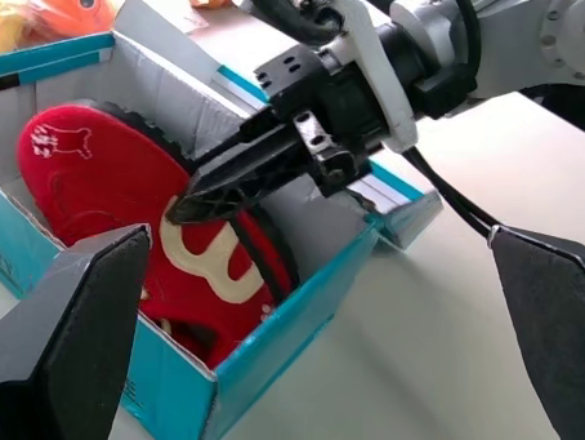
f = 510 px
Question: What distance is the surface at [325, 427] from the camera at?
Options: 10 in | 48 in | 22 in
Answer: 10 in

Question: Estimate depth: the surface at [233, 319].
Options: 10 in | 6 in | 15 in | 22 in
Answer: 10 in

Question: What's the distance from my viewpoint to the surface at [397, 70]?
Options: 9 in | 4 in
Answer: 9 in

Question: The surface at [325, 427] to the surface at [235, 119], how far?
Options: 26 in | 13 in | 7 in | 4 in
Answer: 7 in

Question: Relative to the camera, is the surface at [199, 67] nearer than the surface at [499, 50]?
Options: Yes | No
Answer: No

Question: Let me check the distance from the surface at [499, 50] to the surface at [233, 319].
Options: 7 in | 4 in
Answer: 7 in

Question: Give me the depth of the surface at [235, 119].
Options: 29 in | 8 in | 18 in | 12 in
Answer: 12 in

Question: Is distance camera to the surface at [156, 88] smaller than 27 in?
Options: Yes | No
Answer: Yes

